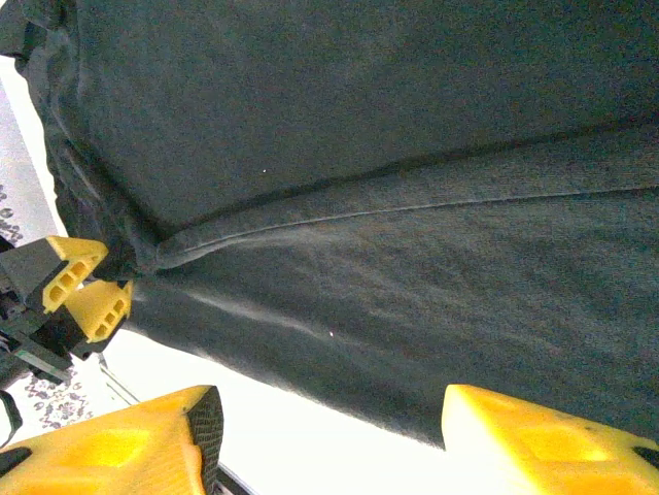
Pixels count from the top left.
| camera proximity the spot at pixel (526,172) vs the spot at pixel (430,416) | the spot at pixel (526,172) |
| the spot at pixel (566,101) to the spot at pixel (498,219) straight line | 43 mm |
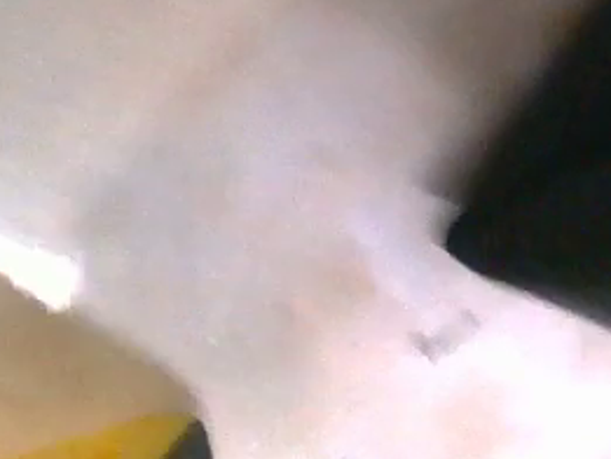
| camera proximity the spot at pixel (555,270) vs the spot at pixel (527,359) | the spot at pixel (555,270) |
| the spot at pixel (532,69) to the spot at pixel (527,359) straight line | 50 mm |
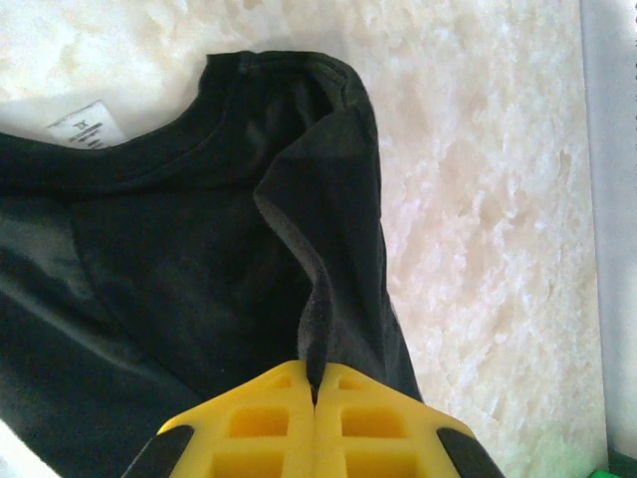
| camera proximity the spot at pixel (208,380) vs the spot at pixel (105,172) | the spot at pixel (105,172) |
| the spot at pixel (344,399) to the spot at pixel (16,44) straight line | 216 mm |
